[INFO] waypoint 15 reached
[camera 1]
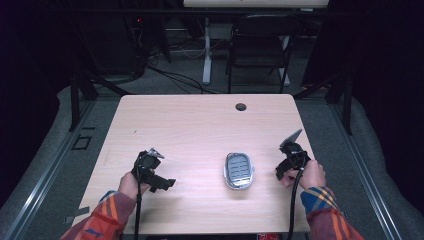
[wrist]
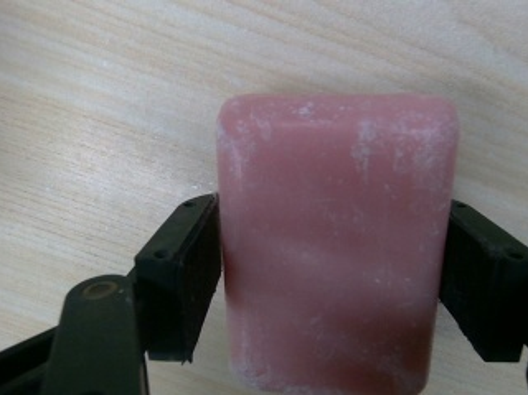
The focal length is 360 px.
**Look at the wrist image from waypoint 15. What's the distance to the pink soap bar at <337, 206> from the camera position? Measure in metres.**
Maybe 0.071 metres.

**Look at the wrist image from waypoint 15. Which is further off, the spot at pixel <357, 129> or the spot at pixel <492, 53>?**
It's the spot at pixel <492, 53>.

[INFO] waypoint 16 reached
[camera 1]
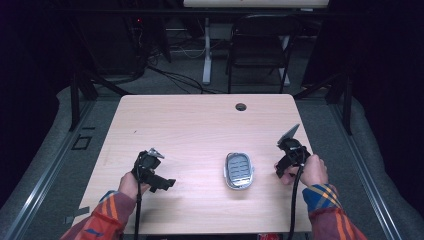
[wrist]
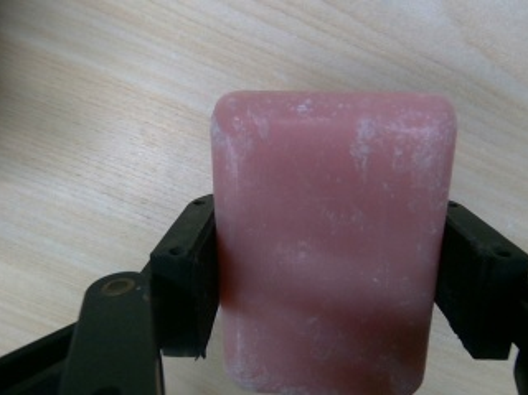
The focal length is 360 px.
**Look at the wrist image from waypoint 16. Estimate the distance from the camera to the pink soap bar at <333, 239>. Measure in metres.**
Approximately 0.073 metres.

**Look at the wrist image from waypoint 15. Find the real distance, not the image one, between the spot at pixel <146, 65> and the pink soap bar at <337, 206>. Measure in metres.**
About 0.072 metres apart.

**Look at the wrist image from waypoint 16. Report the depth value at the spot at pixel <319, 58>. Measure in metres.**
Its depth is about 0.120 metres.

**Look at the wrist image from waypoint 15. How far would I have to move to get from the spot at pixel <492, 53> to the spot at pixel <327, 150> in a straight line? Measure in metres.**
Around 0.060 metres.

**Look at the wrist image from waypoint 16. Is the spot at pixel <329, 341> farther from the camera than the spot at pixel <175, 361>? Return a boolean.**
false

